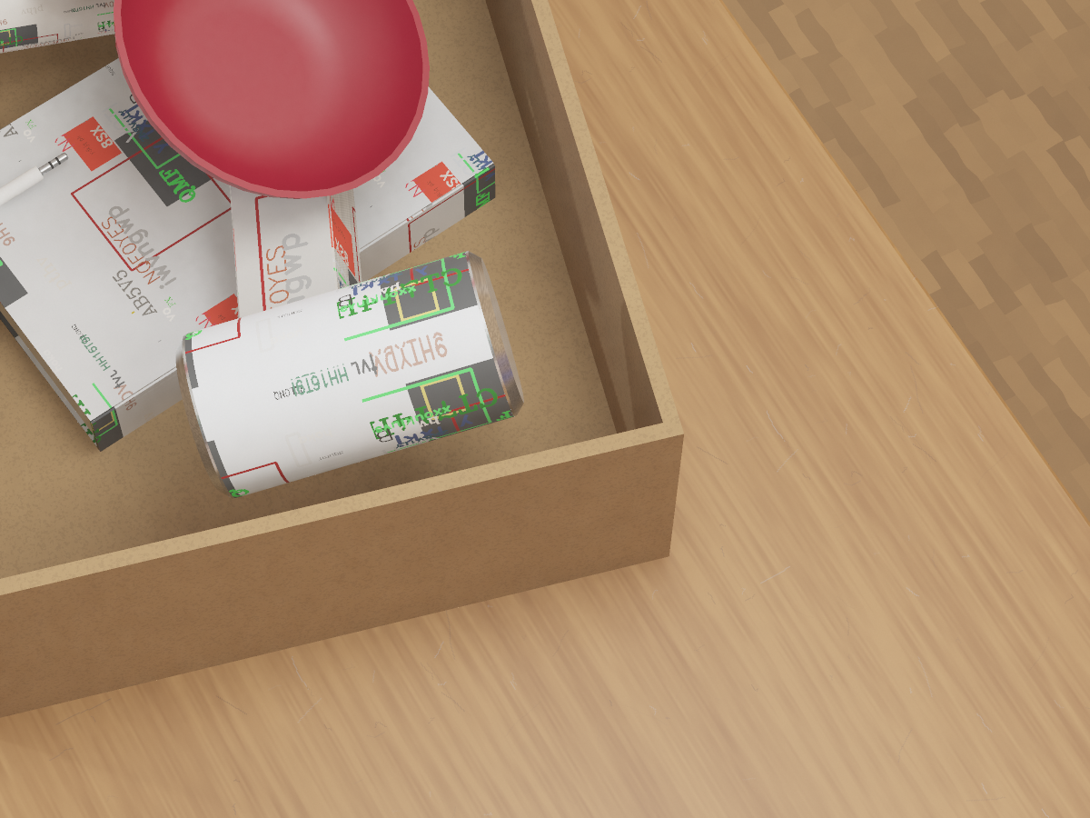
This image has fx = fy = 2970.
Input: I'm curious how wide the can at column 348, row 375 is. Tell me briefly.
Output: Best guess: 0.06 meters.
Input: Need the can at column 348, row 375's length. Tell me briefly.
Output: Around 0.12 meters, longest side.
